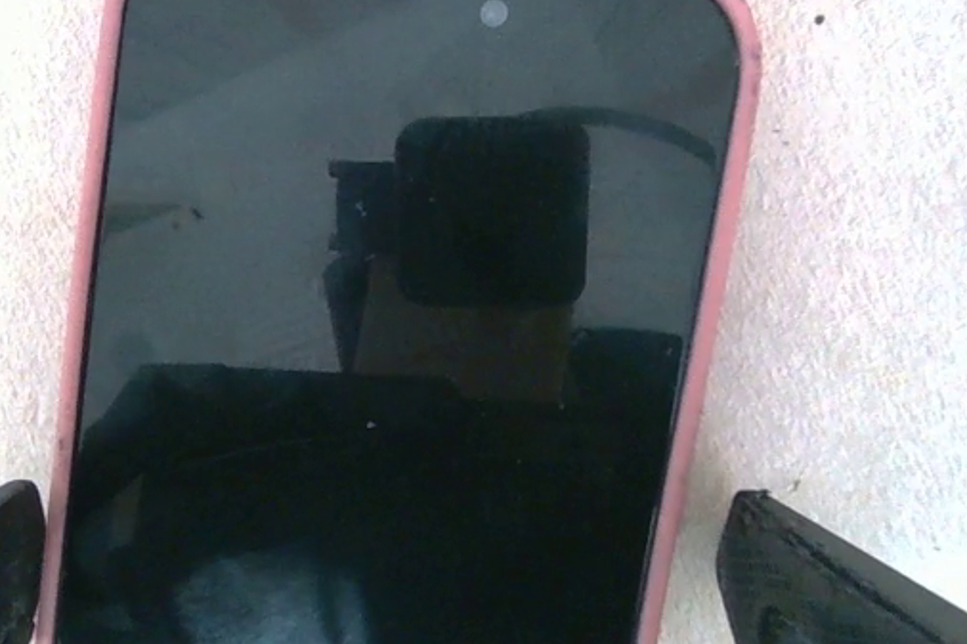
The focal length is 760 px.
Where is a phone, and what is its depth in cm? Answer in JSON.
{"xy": [402, 316], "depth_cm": 8.6}
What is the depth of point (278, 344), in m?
0.087
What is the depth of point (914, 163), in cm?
9.2
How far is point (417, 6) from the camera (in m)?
0.083
